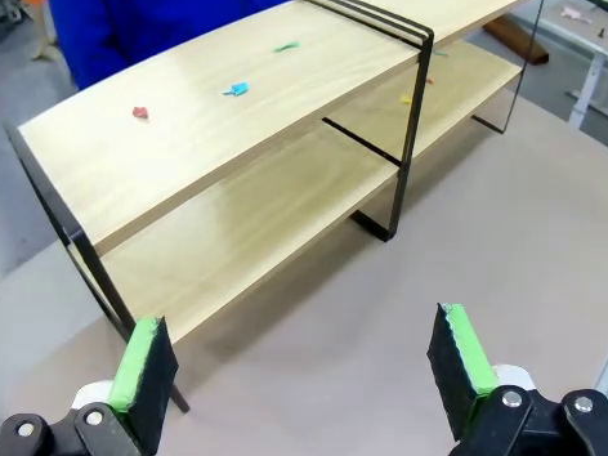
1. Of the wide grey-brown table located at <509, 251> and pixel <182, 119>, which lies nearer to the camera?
Pixel <182, 119>
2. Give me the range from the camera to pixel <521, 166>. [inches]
34 in
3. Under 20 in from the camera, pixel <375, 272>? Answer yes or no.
No
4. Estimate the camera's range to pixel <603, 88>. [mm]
2569 mm
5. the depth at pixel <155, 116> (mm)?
402 mm
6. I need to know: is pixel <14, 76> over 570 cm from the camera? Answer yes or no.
No
